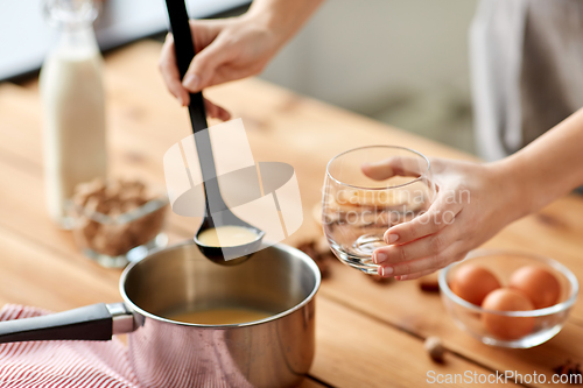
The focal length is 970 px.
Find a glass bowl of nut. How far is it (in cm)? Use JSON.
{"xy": [118, 220], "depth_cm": 107.5}
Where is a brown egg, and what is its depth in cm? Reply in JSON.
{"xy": [507, 322], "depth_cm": 92.1}
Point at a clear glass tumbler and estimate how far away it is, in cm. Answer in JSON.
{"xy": [372, 198], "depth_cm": 78.2}
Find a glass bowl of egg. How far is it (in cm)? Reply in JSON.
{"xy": [508, 296], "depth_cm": 93.7}
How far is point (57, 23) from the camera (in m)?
1.125
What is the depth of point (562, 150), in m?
0.897
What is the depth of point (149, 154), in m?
1.336
